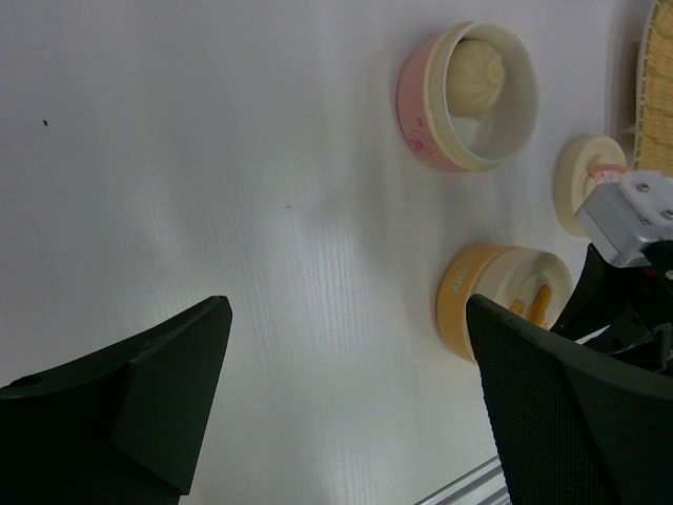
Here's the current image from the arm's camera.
Q1. Give the 3D distance separating the spot at pixel x=360, y=36 and the spot at pixel x=171, y=300. Use inches.
A1. ~9.4 inches

Q2. What depth does the camera see the spot at pixel x=21, y=134 at (inches)?
A2. ~8.7 inches

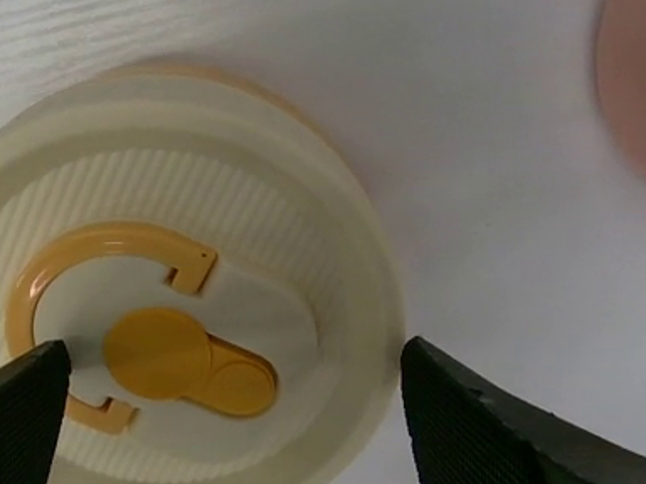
Q3. Give the 3D distance separating the spot at pixel x=251, y=318 and the spot at pixel x=221, y=36. Use inches.
A3. ~3.3 inches

Q4. What depth does the camera see the spot at pixel x=251, y=318 at (inches)?
A4. ~5.8 inches

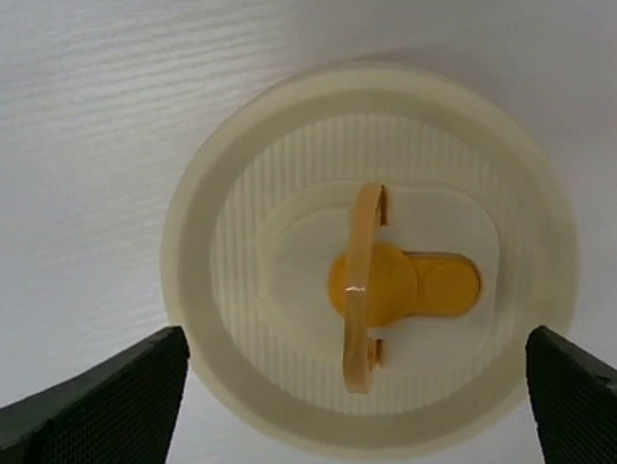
Q5. Give the 3D distance separating the spot at pixel x=500, y=435 and the spot at pixel x=485, y=224. Use inches.
A5. ~5.2 inches

Q6. What depth does the camera see the spot at pixel x=500, y=435 at (inches)?
A6. ~10.3 inches

